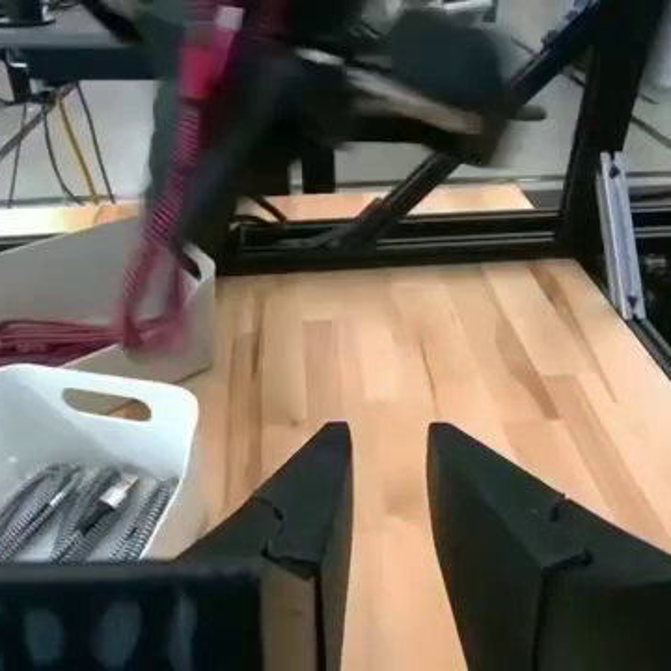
If I wanted my jaws lined up with the white bin at (6, 429), how far would I slide sideways? Left: 20.8 cm
